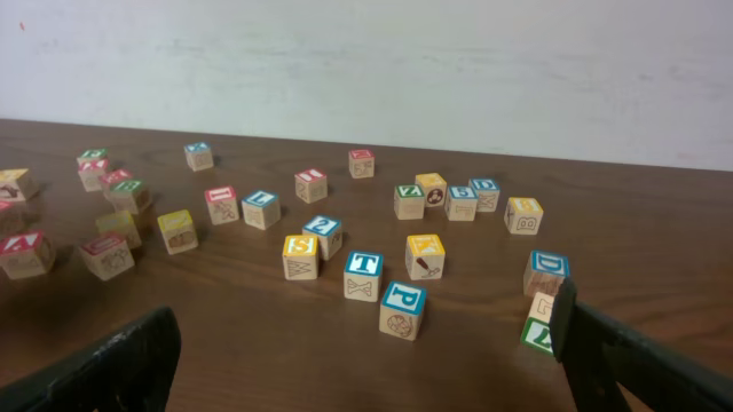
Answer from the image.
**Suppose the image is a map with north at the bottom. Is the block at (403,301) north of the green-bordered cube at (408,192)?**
Yes

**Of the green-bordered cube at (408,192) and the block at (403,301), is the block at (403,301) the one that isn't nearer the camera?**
No

